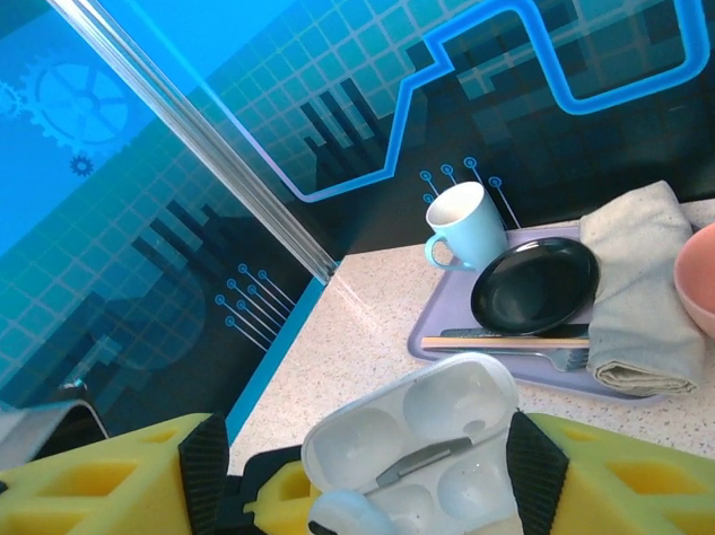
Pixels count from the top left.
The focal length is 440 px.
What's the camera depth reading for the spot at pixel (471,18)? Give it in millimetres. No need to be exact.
456 millimeters.
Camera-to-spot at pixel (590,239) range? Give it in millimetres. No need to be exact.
506 millimeters.
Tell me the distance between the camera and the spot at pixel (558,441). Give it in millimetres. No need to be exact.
74 millimeters.
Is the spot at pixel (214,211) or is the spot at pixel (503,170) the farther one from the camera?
The spot at pixel (214,211).
